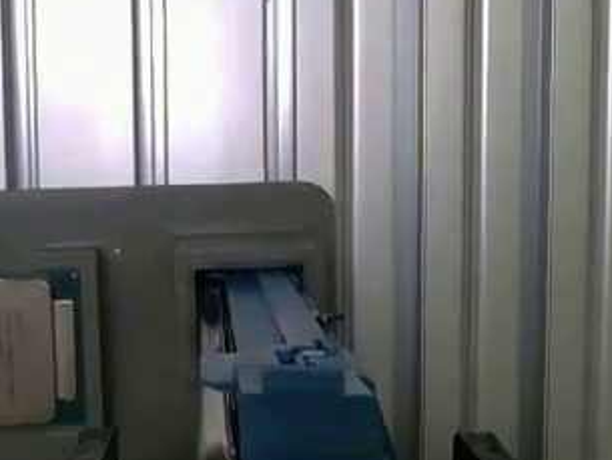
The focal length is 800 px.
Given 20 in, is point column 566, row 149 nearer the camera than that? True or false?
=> True.
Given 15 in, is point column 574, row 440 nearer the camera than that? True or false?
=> True.
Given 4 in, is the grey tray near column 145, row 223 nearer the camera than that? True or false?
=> False.
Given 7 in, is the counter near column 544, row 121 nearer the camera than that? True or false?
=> False.
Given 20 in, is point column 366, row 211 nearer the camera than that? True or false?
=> True.
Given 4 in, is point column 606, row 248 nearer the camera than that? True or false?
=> False.
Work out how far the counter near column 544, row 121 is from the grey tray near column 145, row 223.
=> 5.0 in.
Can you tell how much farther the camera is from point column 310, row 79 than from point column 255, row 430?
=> 5.3 in.
